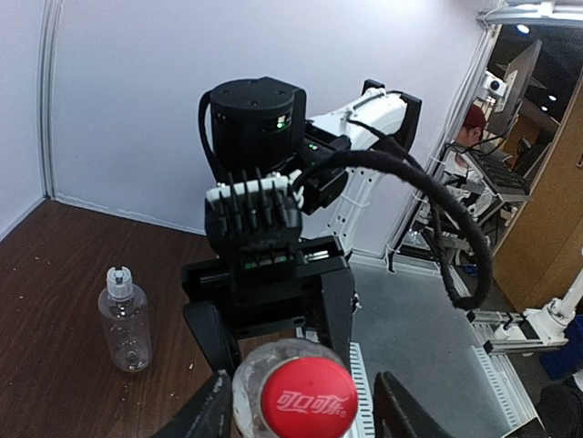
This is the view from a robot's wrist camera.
Input: To close the gap between the wider bottle at (122, 300) and the red cap at (308, 396) by moving only the red cap at (308, 396), which way should the arm slide it in the image, left or right?
Output: Left.
Input: Would a rightward sideways sweep of the gripper, in the camera's view, be the direction that could clip the wider bottle at (122, 300)?
Output: No.
